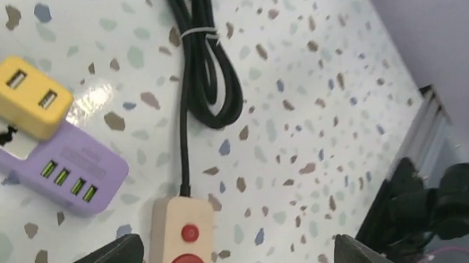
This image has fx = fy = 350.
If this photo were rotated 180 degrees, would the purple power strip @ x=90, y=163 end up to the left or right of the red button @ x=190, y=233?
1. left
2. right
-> 2
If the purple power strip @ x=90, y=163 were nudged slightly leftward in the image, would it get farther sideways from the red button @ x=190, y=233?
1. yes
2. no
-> 1
